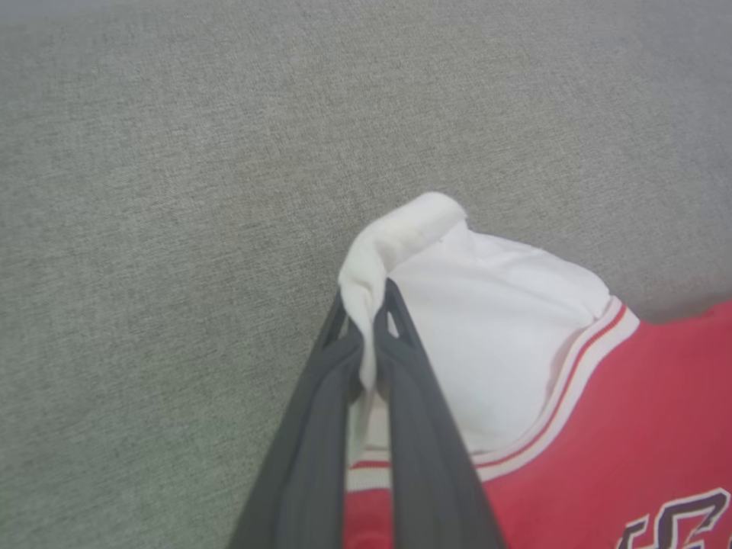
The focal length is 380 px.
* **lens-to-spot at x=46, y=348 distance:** 6 inches
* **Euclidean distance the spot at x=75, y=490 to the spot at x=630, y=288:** 11 inches
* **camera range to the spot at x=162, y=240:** 6 inches
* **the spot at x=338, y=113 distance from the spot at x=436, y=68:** 3 inches
